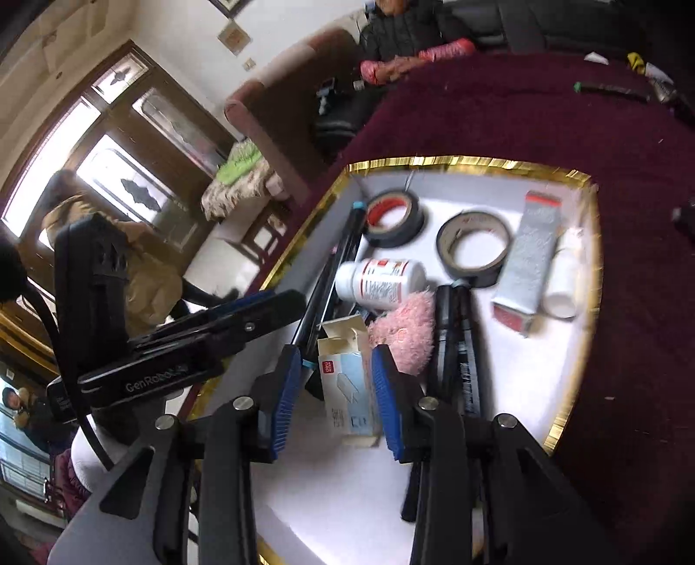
The red-core tape roll at <393, 220> — depth? A rough figure will do.
217 millimetres
The pink plush at <408, 335> — depth? A rough figure will do.
141 millimetres
The grey carton at <528, 261> — depth? A rough figure will do.
121 millimetres
The white bottle at <382, 283> — depth? A rough figure will do.
164 millimetres
The surface at <467, 422> — depth? A rough figure will do.
73 millimetres
The blue-and-white staple box at <348, 383> — depth? A rough figure will do.
148 millimetres
What distance separates the surface at <191, 219> from the camera? A rough figure will do.
2498 millimetres
Where along the depth axis is the surface at <483, 139>, counting from the camera? A rough figure will do.
219 millimetres
